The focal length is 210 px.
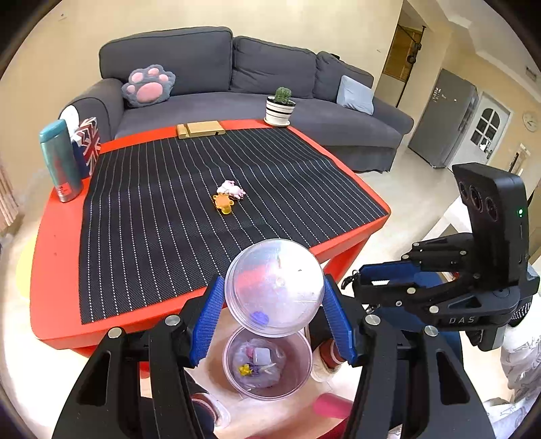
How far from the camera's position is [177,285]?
0.726 feet

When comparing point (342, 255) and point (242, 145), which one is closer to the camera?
point (242, 145)

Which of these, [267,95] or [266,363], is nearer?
[266,363]

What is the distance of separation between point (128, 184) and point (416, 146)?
3.77m

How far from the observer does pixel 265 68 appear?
102.7 centimetres

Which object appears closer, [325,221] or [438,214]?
[325,221]

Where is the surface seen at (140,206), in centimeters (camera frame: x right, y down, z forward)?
(-21.5, -3.6, 28.8)

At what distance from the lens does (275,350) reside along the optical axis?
558 mm

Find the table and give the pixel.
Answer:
(57, 270)

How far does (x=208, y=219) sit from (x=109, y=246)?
0.525ft

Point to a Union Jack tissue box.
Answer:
(90,145)

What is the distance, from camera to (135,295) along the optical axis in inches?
7.79

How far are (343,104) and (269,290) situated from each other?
67.31 inches

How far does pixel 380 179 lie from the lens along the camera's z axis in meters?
1.59

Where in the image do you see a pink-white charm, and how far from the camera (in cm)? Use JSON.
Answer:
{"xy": [232, 187], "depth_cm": 34.2}

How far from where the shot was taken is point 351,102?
1.36 m

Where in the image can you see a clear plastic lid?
[275,287]

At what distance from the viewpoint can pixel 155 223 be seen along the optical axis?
0.899 feet

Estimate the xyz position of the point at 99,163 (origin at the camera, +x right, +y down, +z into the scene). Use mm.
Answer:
(-411, -155, 345)

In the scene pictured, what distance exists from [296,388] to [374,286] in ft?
1.25

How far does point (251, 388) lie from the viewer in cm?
47.7
